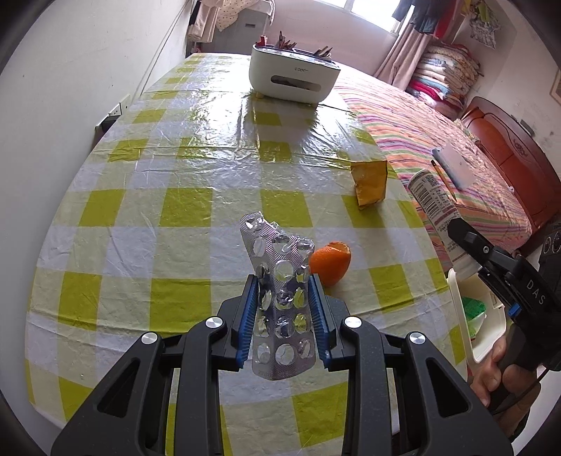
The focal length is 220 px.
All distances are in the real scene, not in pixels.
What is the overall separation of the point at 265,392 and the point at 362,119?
26.07 inches

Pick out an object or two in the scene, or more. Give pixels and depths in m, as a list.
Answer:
- empty pill blister pack (280, 291): 0.108 m

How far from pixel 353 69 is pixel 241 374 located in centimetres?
154.5

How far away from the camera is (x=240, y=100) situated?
0.404 metres

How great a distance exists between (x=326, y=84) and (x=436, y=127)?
906 mm

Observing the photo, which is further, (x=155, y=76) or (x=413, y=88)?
(x=413, y=88)

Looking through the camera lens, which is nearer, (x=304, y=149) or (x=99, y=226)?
(x=99, y=226)

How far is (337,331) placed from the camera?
0.076 metres

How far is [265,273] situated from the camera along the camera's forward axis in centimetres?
11.4

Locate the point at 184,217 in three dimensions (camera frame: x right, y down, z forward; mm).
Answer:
(-103, -14, 214)

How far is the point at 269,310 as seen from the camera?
0.107 meters

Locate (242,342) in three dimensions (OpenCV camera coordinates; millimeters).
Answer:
(-15, 42, 73)

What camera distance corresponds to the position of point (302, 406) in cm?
13.6

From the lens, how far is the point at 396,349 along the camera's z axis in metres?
0.065

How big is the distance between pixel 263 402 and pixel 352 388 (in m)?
0.126

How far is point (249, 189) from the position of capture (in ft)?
0.842

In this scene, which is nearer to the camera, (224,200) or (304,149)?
(224,200)

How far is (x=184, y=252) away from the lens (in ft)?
0.631
